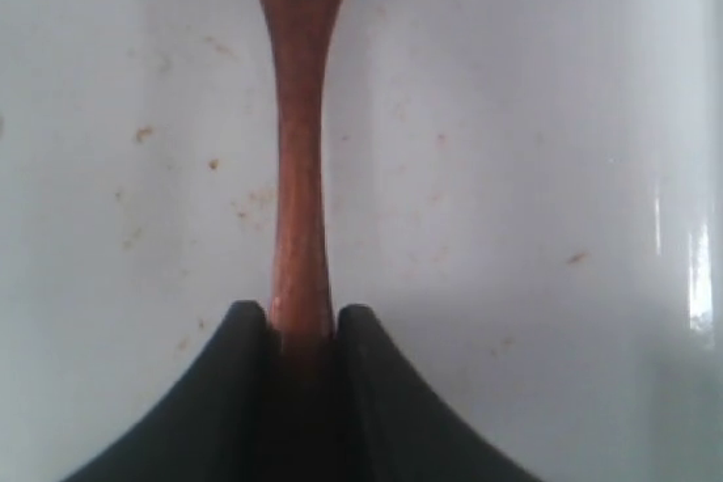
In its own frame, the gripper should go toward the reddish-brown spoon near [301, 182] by 0 mm to the right and 38 mm up.
